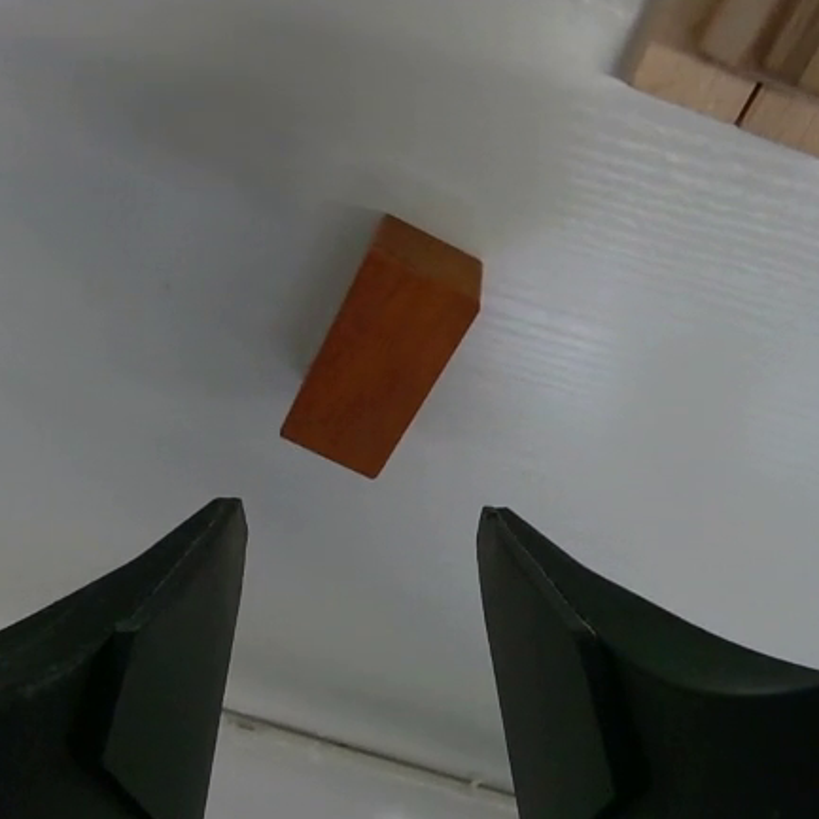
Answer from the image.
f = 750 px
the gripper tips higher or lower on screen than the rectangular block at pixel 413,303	lower
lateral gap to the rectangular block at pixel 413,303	1.4cm to the right
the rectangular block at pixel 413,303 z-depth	17.6cm
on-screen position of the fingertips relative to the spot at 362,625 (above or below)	above
